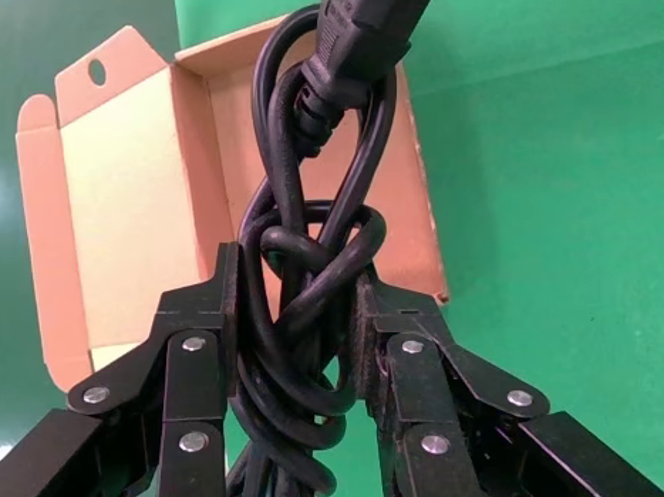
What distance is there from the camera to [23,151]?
0.59 m

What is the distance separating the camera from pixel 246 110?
53.7 centimetres

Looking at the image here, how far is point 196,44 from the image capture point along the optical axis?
55.5 cm

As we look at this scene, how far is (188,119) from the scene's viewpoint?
51.4 cm

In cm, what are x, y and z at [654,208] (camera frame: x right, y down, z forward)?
(22.4, -2.8, 46.3)

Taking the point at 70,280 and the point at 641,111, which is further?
the point at 70,280

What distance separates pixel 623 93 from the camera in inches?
18.50

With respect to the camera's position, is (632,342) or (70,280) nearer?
(632,342)

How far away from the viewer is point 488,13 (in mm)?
494

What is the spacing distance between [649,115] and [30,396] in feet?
1.97

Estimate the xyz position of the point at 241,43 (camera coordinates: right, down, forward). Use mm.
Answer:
(-75, -167, 499)

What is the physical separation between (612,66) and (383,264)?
217 mm

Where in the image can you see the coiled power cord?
(312, 270)

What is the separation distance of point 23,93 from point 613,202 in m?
0.55

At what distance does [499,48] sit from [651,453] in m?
0.31

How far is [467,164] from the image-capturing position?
49.4 cm

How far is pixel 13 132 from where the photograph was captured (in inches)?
24.14
